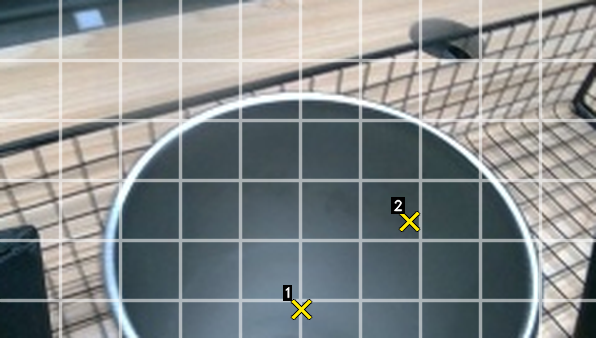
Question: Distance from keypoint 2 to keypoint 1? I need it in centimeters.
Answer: 6

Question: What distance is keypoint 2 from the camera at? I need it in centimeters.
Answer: 15

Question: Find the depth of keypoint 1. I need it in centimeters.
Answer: 18

